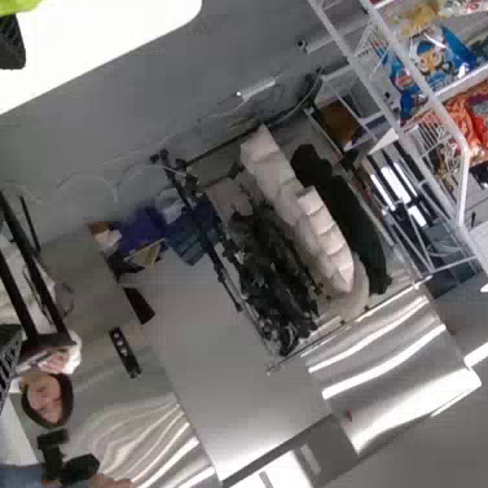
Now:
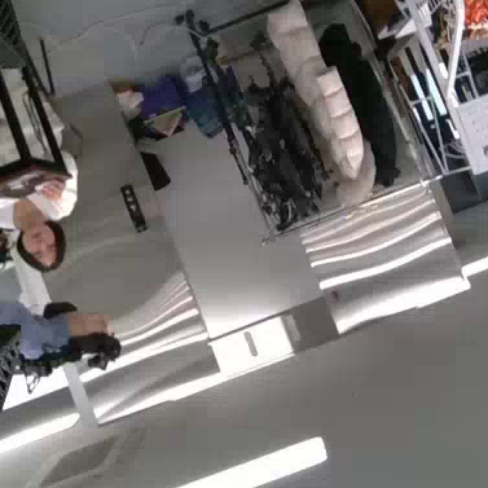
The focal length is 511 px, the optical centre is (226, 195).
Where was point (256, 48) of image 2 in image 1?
[233, 176]
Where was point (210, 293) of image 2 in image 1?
[211, 422]
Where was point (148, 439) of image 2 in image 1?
out of view
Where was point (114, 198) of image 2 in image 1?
[102, 341]
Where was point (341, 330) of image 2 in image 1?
[360, 453]
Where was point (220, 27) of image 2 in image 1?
[194, 160]
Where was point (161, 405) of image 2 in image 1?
out of view
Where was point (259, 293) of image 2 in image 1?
[264, 418]
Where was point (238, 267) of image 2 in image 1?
[237, 395]
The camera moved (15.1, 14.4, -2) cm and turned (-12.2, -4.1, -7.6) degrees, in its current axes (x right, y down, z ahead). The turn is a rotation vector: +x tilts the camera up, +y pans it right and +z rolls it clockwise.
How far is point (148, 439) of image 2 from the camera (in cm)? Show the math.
In image 1: out of view, so can't triangulate
Depth by eye ~ 359.7 cm
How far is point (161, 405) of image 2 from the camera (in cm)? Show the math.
In image 1: out of view, so can't triangulate
Depth by eye ~ 408.6 cm
